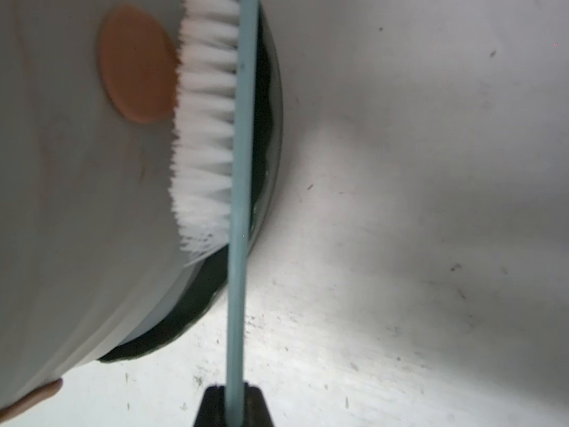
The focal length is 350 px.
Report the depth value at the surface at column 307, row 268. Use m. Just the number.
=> 0.158
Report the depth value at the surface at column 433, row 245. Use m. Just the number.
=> 0.143
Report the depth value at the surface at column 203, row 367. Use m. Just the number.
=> 0.178
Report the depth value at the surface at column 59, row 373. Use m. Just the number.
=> 0.096
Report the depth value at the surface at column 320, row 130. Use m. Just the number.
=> 0.152
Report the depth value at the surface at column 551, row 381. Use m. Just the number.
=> 0.135
